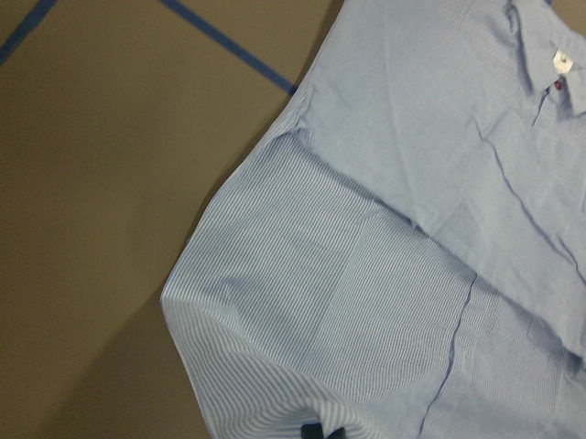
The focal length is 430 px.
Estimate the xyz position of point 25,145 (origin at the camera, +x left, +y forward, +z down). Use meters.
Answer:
(0.188, 0.297, -0.053)

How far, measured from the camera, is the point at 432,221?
0.403 m

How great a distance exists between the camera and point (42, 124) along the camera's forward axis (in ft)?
0.990

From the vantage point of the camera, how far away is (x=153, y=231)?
0.323 metres

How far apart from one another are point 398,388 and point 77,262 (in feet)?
0.928

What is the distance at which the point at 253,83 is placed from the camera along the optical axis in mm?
359

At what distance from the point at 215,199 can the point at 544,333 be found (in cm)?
36.5

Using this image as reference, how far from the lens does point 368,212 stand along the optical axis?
38.2 centimetres

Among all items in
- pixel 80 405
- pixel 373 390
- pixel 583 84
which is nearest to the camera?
pixel 80 405

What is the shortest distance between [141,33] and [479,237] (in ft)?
1.171

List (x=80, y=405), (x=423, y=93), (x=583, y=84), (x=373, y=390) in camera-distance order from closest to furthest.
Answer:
(x=80, y=405) < (x=373, y=390) < (x=423, y=93) < (x=583, y=84)

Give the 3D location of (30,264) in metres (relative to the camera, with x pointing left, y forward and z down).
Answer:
(0.183, 0.295, 0.030)

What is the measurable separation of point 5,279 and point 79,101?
0.445 ft

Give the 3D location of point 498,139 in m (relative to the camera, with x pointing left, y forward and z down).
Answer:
(-0.212, 0.440, -0.085)

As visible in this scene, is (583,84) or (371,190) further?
(583,84)

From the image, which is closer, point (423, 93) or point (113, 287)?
point (113, 287)

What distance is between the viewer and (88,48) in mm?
314

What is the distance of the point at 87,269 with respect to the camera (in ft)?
1.008

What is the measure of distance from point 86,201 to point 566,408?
0.493m

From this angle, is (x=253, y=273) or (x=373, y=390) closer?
(x=253, y=273)

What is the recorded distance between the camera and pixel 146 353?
315 millimetres

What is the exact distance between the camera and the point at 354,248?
1.230 feet

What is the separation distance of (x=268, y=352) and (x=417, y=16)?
35.0cm
